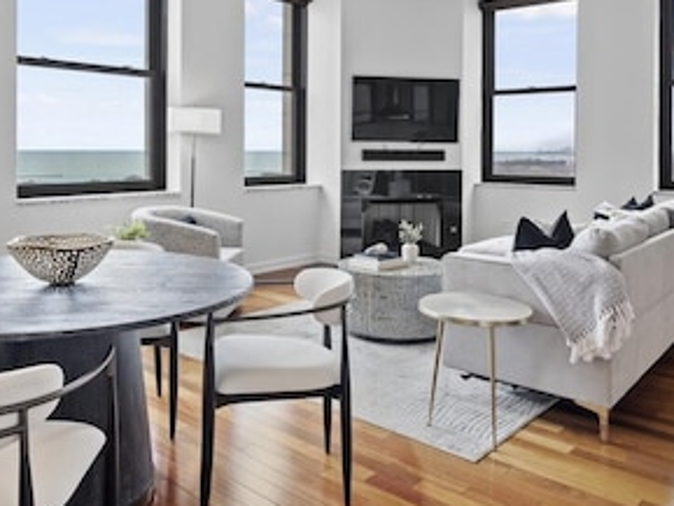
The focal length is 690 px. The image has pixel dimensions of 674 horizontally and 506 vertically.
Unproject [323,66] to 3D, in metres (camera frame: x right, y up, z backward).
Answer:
(-0.15, 1.89, -6.72)

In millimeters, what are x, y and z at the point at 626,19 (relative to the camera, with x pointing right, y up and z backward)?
(2586, 2109, -6076)

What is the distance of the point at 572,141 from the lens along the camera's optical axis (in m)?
6.70

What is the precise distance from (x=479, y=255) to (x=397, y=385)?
2.53 feet

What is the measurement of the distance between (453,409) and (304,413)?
26.4 inches

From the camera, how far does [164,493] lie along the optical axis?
2.45 meters

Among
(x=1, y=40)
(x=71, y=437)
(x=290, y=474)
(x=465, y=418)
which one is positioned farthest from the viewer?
(x=1, y=40)

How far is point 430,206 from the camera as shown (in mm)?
6971

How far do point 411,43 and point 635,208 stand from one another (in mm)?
3082

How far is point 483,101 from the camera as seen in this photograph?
727 centimetres

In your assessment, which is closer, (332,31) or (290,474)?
(290,474)

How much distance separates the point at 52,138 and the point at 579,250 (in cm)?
371

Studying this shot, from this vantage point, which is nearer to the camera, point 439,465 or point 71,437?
point 71,437

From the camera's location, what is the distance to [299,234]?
677 cm

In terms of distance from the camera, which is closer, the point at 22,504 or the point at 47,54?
the point at 22,504

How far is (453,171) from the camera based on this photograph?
697 centimetres

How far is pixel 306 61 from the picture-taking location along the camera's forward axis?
679 cm

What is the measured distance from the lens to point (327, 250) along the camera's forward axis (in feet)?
22.8

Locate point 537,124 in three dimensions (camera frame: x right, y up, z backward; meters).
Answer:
(2.03, 1.33, -6.98)

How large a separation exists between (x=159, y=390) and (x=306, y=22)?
4.59m

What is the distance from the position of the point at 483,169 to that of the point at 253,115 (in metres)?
2.59

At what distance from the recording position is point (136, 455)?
2.30 metres

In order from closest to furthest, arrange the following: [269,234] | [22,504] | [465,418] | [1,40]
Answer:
[22,504] < [465,418] < [1,40] < [269,234]
